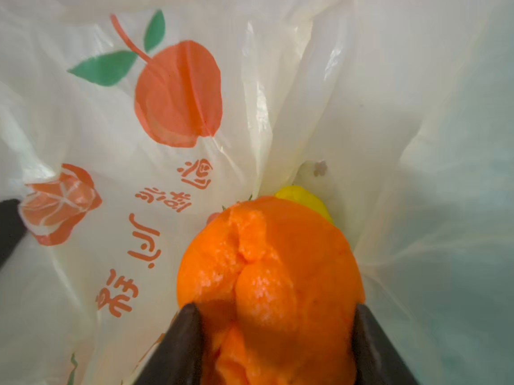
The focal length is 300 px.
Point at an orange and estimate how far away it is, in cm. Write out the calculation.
Position in the image: (269, 258)
Edges: (199, 311), (354, 311)
Span in pixels = 354 - 199 = 155 px
Real span ≈ 4.4 cm
Depth = focal length × real span / span in pixels = 300 × 4.4 / 155 = 8.5 cm
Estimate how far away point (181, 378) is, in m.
0.069
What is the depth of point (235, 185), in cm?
19.1
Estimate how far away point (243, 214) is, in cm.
9.1
